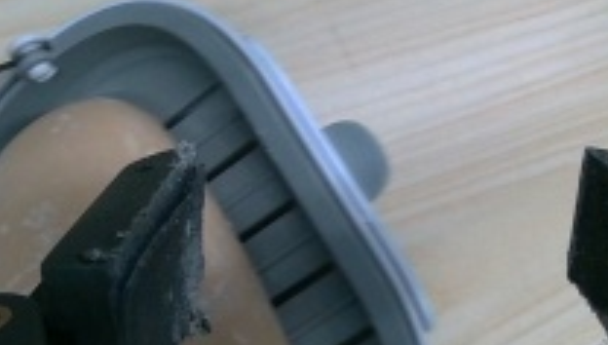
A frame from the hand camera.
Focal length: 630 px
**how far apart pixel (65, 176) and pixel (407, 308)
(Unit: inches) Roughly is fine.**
3 inches

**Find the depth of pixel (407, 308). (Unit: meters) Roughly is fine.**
0.12 meters

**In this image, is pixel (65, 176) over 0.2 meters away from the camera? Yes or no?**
No

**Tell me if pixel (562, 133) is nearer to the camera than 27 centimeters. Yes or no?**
Yes

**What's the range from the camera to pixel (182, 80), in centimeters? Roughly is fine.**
15 centimeters

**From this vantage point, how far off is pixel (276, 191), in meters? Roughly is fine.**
0.14 meters

